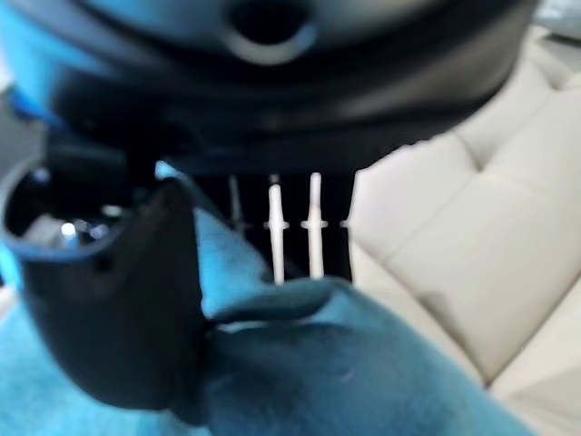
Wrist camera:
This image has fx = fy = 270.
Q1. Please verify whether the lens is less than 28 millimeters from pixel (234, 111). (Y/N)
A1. N.

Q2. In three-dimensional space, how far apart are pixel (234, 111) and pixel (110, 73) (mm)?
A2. 22 millimeters.

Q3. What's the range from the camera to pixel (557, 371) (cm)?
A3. 28.9 centimeters.

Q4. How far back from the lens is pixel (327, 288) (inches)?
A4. 3.8 inches.

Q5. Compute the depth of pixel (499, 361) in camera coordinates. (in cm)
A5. 32.8 centimeters.

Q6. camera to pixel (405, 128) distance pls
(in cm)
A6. 6.1 centimeters.

